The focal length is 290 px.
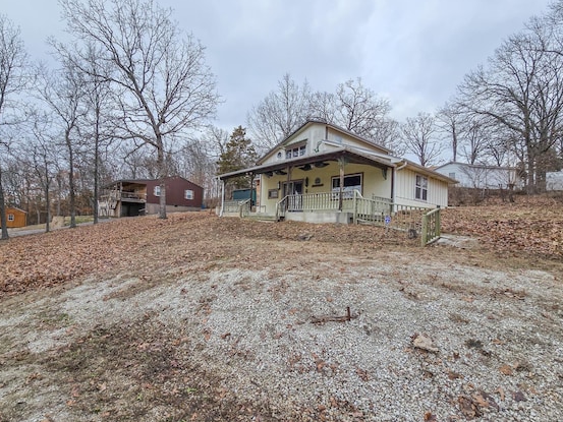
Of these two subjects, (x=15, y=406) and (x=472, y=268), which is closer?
(x=15, y=406)

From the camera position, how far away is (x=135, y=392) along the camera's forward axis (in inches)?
106

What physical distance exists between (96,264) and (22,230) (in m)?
24.6

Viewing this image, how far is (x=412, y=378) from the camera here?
8.90 ft

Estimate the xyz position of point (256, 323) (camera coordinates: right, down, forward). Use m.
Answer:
(-0.36, 1.55, 3.84)

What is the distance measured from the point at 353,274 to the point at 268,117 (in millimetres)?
31910

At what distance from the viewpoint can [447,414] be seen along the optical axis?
7.57 feet

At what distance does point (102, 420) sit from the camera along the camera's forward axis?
7.53 ft

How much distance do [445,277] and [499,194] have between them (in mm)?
19976

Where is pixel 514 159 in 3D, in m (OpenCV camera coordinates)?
(16.52, -3.66, 21.26)

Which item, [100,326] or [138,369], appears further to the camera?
[100,326]

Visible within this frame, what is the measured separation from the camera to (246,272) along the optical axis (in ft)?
19.2

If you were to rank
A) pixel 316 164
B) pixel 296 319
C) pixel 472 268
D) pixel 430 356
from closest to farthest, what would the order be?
pixel 430 356 → pixel 296 319 → pixel 472 268 → pixel 316 164

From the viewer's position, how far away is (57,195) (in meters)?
39.0

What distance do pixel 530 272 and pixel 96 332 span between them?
7510 mm

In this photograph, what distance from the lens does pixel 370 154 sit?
1513 cm

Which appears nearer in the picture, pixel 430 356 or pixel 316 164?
pixel 430 356

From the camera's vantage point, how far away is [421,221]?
8498mm

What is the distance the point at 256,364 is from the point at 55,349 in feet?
9.11

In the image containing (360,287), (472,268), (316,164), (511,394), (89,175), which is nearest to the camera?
(511,394)

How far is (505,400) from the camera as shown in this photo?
242 cm

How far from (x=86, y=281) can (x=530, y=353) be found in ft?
26.2

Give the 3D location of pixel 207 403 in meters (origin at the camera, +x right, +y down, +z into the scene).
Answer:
(-0.69, 1.77, 2.53)
